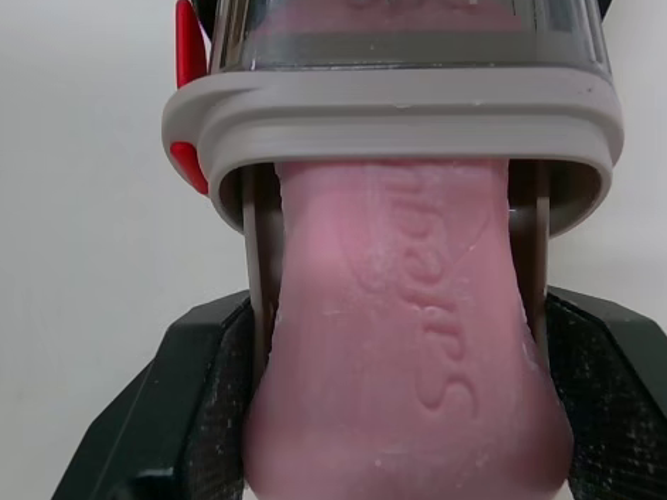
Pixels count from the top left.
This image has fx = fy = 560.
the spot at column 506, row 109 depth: 7 centimetres
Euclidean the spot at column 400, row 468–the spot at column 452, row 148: 4 centimetres
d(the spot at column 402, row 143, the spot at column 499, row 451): 4 centimetres
